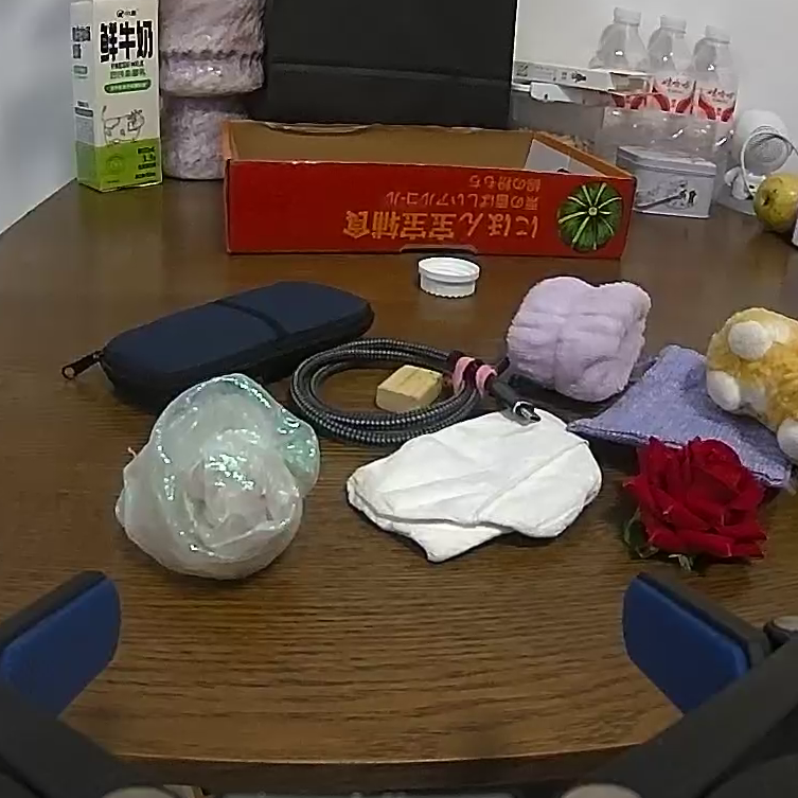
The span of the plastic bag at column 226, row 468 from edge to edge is 54 millimetres.
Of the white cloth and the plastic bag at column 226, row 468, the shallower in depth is the plastic bag.
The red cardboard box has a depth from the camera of 565 millimetres.
